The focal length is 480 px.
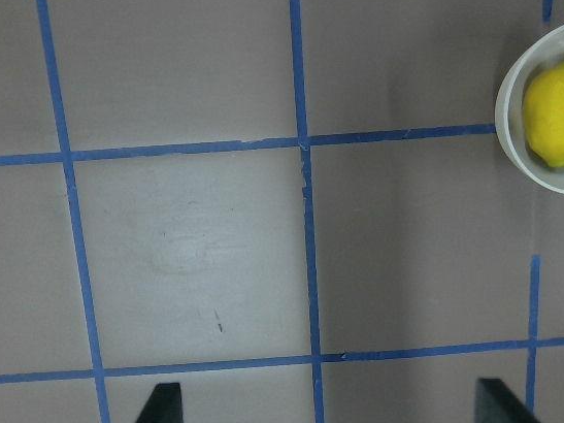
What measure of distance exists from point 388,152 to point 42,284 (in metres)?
0.389

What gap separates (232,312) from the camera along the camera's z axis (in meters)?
0.518

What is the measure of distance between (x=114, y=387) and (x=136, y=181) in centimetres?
23.5

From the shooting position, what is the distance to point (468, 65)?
47.1 centimetres

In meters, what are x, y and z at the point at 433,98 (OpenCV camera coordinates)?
(0.151, -0.113, 0.477)

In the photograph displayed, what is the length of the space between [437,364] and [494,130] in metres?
0.261

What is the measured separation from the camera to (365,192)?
494 millimetres

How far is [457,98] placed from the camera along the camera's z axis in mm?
477

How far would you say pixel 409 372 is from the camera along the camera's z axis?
0.532 meters

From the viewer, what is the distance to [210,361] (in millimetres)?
529

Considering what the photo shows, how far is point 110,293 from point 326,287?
0.758ft

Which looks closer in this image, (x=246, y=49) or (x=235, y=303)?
(x=246, y=49)

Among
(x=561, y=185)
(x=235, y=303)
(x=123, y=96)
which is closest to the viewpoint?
(x=561, y=185)

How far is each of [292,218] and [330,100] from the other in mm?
125

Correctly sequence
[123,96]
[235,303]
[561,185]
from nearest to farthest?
1. [561,185]
2. [123,96]
3. [235,303]

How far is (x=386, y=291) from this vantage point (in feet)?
1.687

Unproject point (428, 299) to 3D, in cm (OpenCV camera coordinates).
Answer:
(15.9, 9.6, 51.6)

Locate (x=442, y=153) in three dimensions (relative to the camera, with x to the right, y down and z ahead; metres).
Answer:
(0.164, -0.059, 0.487)

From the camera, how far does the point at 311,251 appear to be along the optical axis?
1.658 ft

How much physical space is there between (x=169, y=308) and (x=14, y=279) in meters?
0.166

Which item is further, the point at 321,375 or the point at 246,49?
the point at 321,375

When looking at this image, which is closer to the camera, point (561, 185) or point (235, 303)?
point (561, 185)

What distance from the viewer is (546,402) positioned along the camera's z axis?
1.770ft
